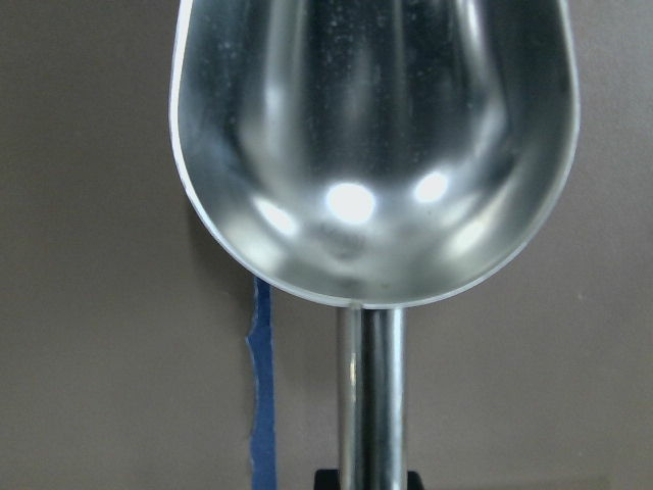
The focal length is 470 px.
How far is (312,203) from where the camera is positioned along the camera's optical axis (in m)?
0.135

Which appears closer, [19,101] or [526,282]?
[19,101]

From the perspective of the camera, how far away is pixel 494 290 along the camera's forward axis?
17.8 cm

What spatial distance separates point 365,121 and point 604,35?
0.091 m

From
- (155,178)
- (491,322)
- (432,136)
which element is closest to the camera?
(432,136)

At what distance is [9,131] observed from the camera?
151 millimetres

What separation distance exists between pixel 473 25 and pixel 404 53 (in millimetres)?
21

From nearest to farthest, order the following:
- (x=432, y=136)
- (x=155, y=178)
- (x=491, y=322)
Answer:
(x=432, y=136) < (x=155, y=178) < (x=491, y=322)

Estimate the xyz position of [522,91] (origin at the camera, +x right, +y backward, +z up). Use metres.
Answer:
(0.056, -0.136, 0.044)

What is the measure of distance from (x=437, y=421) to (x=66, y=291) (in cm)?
14.8

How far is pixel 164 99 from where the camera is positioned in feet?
0.501

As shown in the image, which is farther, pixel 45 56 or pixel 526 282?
pixel 526 282

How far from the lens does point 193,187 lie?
0.403ft

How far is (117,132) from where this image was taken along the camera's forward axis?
0.154m

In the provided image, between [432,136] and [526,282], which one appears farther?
[526,282]

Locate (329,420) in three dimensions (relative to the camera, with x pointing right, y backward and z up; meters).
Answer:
(0.000, -0.185, -0.069)

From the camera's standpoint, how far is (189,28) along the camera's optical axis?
0.411 ft

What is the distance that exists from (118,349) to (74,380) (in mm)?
21

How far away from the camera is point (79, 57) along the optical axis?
0.485ft

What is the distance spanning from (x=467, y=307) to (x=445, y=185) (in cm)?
6.2

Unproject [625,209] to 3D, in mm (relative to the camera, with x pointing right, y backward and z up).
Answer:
(110, -174, 12)

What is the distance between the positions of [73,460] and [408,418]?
13.1cm

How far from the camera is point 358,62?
137mm
